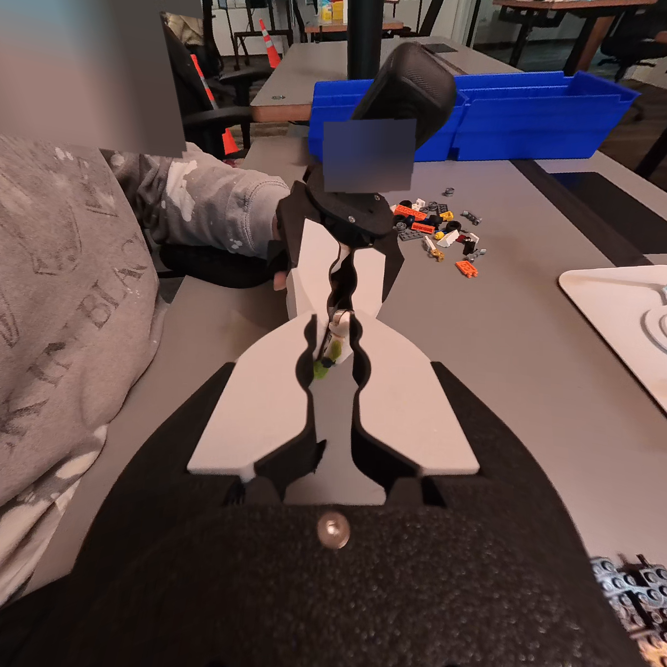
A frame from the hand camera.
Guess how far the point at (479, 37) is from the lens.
About 435.2cm from the camera.
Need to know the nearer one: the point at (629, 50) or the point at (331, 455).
The point at (331, 455) is closer.
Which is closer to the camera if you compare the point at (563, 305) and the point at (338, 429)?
That's the point at (338, 429).
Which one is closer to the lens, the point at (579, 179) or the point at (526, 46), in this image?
It's the point at (579, 179).
